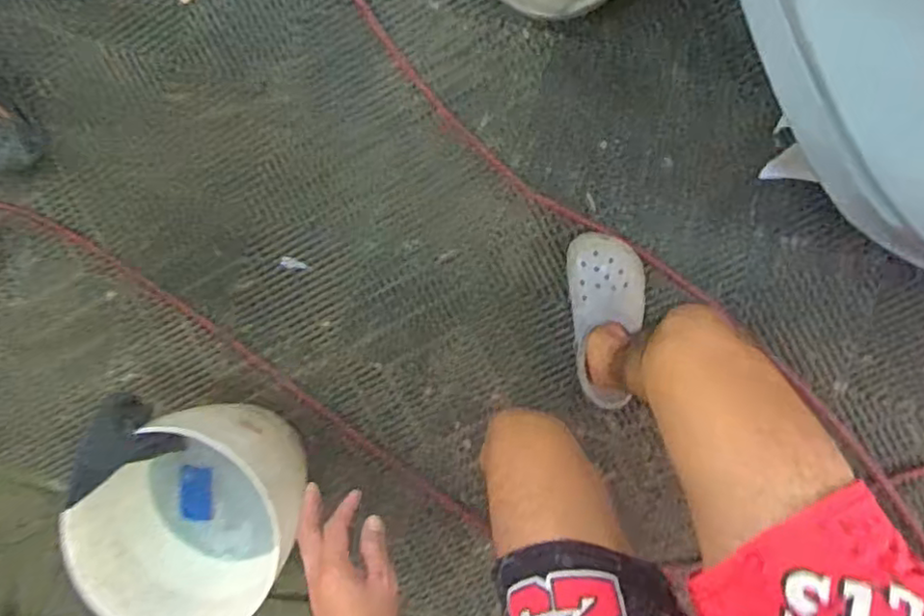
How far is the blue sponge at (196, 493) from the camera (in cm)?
111.4
